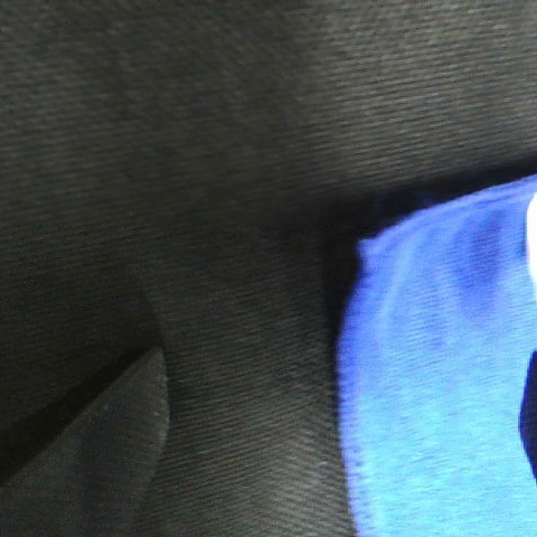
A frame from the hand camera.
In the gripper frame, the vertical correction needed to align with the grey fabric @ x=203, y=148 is 5cm up.
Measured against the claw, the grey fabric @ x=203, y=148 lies left.
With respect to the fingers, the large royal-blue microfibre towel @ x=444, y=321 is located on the right.
